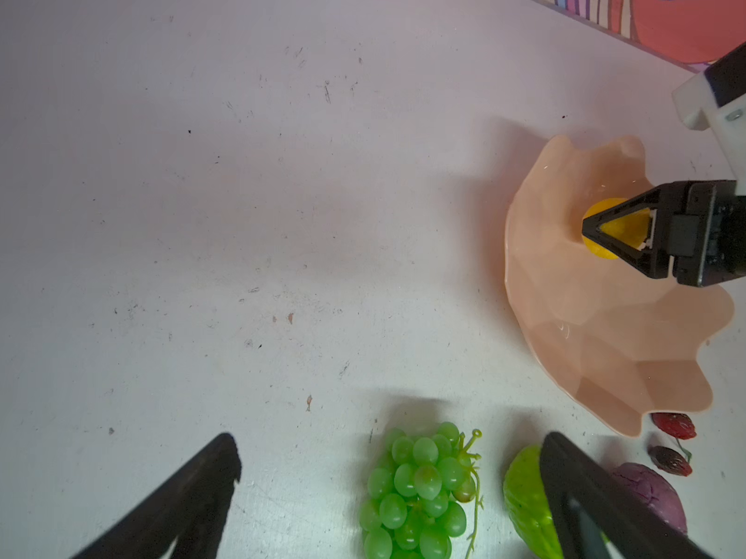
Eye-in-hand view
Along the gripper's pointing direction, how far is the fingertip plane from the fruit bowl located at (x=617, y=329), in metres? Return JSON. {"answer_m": 0.203}
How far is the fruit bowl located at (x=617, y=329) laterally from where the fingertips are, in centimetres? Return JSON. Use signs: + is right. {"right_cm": 24.2}
